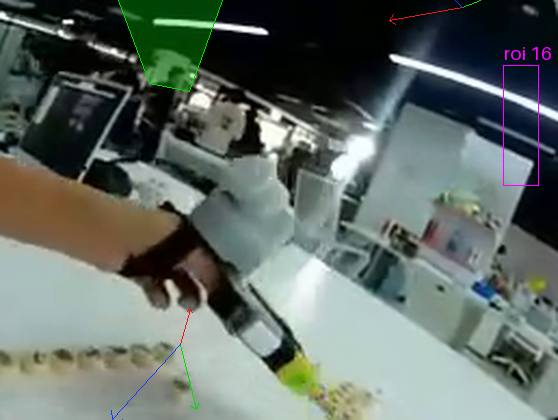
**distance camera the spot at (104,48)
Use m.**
5.21 metres

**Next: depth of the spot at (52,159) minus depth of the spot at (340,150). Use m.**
-4.15 metres

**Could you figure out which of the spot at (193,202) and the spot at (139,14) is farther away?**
the spot at (139,14)

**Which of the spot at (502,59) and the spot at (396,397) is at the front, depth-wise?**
the spot at (396,397)

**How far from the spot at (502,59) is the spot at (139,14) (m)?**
4.20 metres

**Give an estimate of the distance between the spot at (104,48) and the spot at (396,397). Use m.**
5.63 metres

